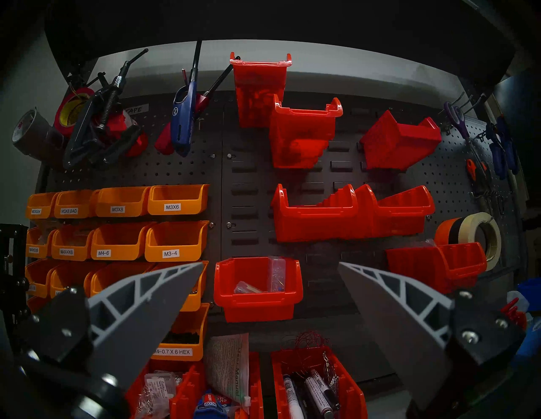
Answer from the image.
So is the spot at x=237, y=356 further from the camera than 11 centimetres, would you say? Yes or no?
Yes
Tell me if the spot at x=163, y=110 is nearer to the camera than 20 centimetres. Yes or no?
No
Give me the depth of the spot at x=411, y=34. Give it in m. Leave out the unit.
0.455
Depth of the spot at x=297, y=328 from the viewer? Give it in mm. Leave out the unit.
374
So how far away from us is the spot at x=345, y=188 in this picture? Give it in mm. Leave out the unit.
288
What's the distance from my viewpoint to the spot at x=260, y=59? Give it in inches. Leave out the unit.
25.7
